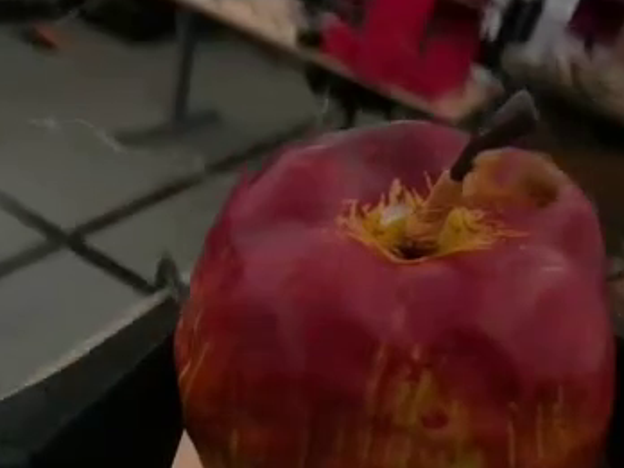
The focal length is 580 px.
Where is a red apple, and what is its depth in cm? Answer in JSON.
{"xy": [397, 334], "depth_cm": 8.1}
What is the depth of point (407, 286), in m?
0.085
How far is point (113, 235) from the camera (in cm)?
225.8
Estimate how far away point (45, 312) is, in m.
1.857
